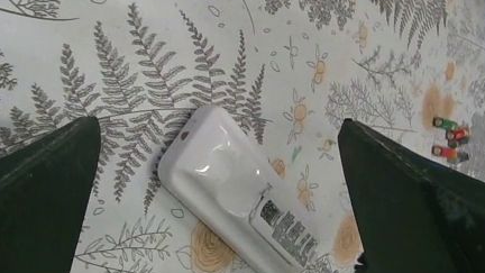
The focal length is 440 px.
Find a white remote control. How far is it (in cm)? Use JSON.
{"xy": [238, 208], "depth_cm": 23.1}
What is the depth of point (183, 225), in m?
0.234
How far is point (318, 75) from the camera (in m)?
0.307
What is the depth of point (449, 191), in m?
0.084
